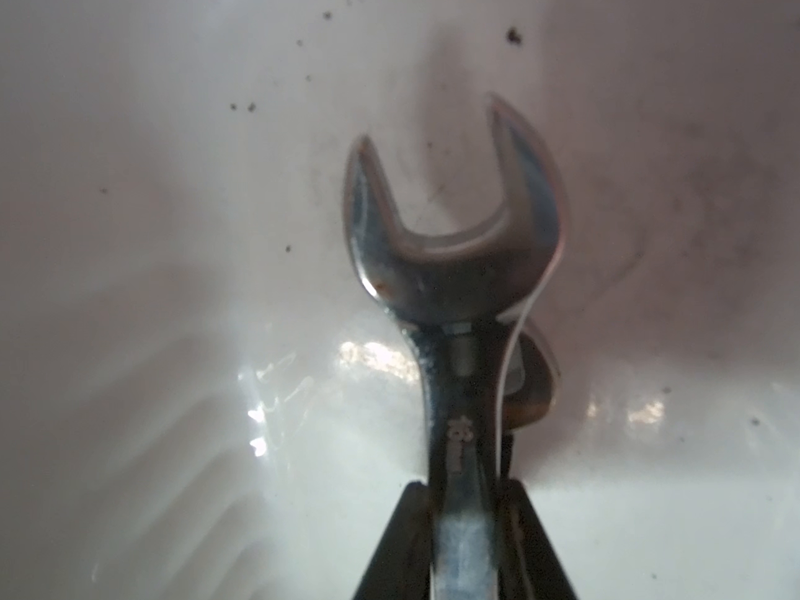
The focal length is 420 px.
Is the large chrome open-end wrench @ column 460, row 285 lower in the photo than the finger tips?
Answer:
No.
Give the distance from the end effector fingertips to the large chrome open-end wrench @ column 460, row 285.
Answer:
About 0.052 meters straight-line.
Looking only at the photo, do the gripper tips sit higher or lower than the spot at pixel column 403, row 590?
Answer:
The gripper tips are higher in the photo.
